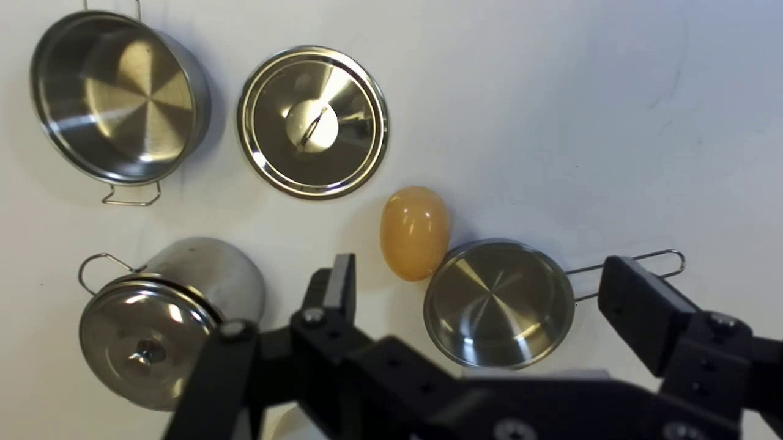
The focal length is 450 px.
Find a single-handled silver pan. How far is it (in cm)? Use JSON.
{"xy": [498, 305], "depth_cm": 30.0}
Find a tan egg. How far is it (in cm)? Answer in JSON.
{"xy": [414, 233], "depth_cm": 27.0}
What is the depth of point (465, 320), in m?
0.305
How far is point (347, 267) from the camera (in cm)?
14.2
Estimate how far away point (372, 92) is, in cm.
28.2
